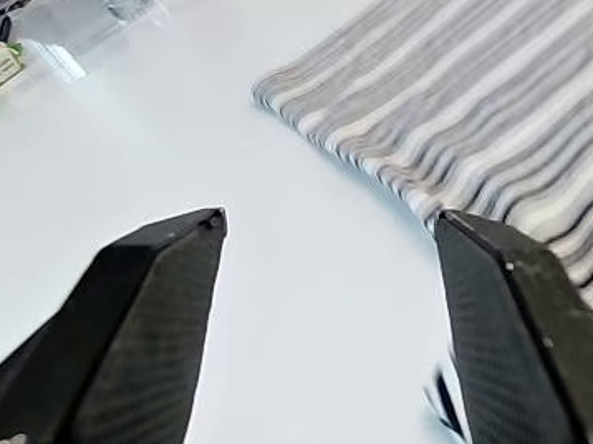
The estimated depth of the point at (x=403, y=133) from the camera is 24.7 centimetres.
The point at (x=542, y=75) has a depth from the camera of 22.6 centimetres.
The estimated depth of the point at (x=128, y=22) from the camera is 64.2 centimetres.
